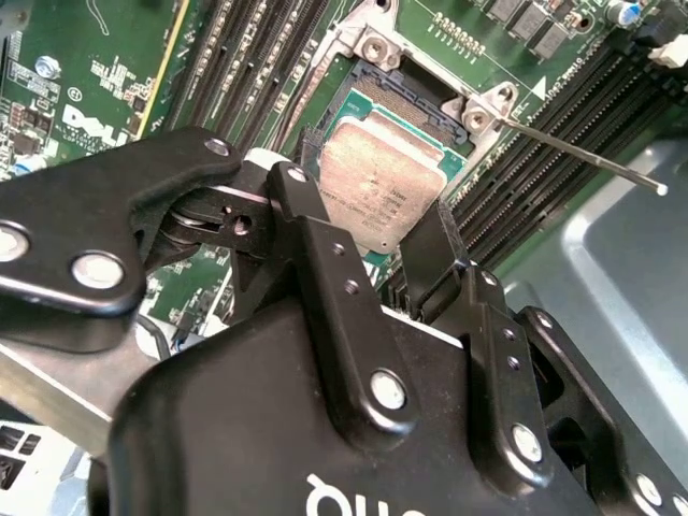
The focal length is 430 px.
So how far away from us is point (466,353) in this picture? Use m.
about 0.096 metres
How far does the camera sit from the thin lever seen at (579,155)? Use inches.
about 4.9 inches
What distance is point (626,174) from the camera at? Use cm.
about 11.0 centimetres
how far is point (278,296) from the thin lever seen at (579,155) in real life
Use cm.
about 9.6 centimetres
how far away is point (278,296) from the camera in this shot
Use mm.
about 97 millimetres
